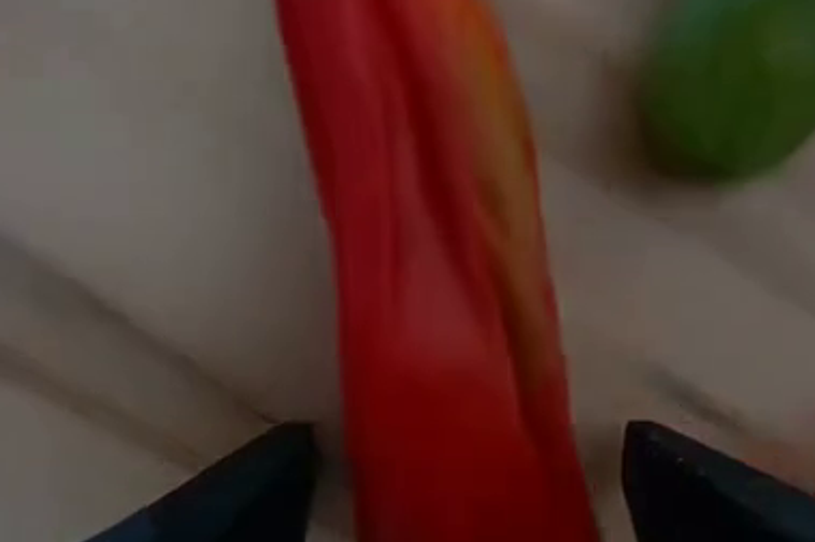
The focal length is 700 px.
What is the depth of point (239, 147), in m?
0.104
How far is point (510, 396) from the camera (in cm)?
8.2
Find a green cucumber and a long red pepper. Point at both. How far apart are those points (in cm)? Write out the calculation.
Green cucumber: pixel (783, 39), depth ≈ 8.8 cm
Long red pepper: pixel (448, 373), depth ≈ 8.1 cm
Difference in the image plane ≈ 6.0 cm
Depth difference = 8.8 − 8.1 = 0.7 cm
Total distance = √(difference in the image plane² + depth difference²) = √(6.0² + 0.7²) = 6.0 cm
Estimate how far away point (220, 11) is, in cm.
10.2
